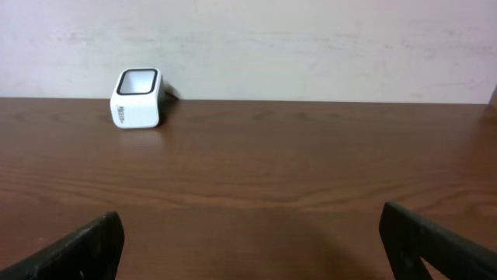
(1) sideways offset the white barcode scanner near [138, 96] vs gripper
(Unit: m) Reply in plain English.
Solution: Roughly 0.203 m left.
(2) how far till the fingertips are even with the white barcode scanner near [138, 96]
(Unit: m) Reply in plain English.
Solution: 0.386 m forward.
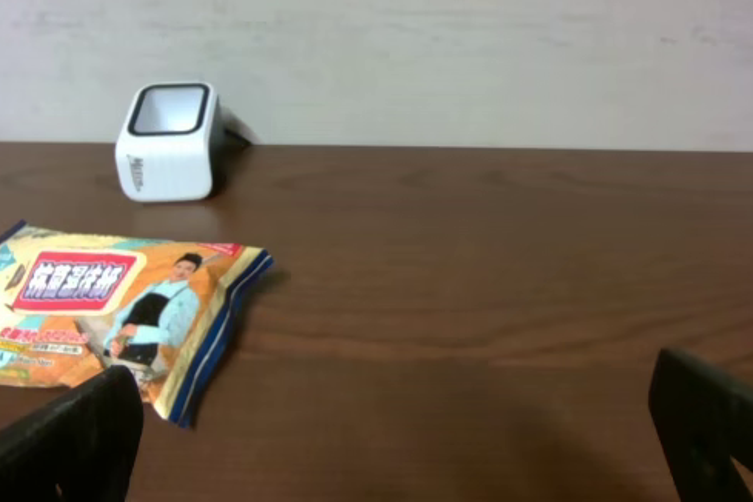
(3) sideways offset the white barcode scanner near [171, 137] vs gripper
(Unit: m) Reply in plain English.
Solution: Roughly 0.204 m left.
(4) how far till the fingertips are even with the white barcode scanner near [171, 137]
(Unit: m) Reply in plain English.
Solution: 0.387 m forward.
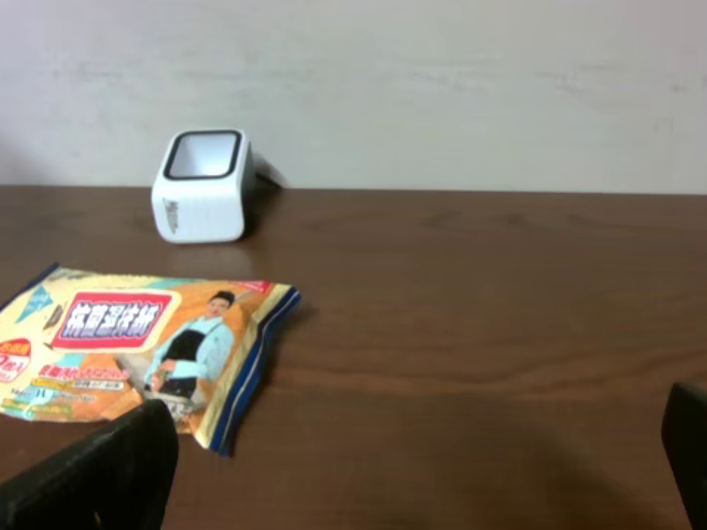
(5) sideways offset the printed snack pouch near [105, 340] vs gripper
(Unit: m) Reply in plain English.
Solution: Roughly 0.199 m left.
(6) how far till the fingertips are even with the white barcode scanner near [205, 181]
(Unit: m) Reply in plain English.
Solution: 0.385 m forward.
